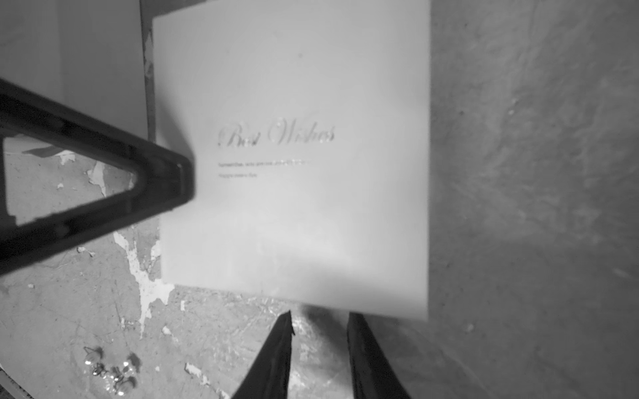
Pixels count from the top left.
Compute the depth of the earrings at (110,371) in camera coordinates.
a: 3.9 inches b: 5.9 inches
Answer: b
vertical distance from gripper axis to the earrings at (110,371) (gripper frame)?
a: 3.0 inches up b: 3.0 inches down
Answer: b
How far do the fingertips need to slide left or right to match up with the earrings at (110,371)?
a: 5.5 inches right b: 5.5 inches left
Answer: b
